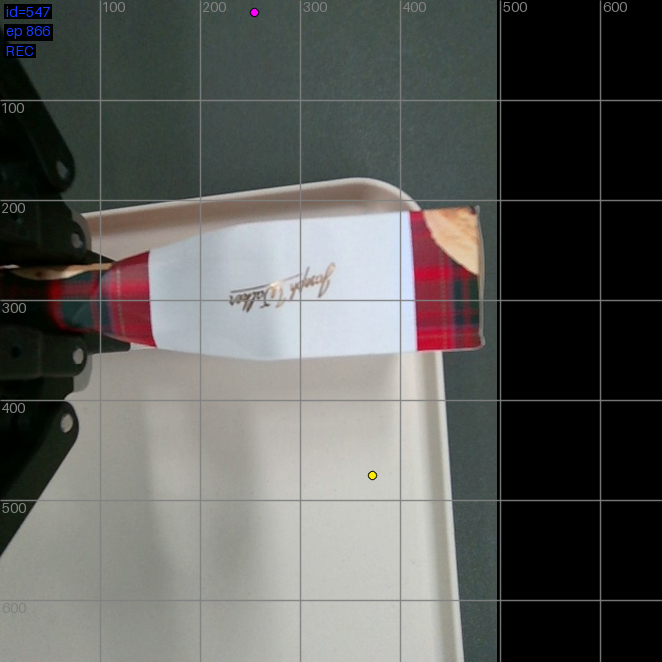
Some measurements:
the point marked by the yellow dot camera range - 19.2 cm.
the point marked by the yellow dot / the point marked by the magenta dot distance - 23.4 cm.
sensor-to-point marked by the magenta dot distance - 19.7 cm.
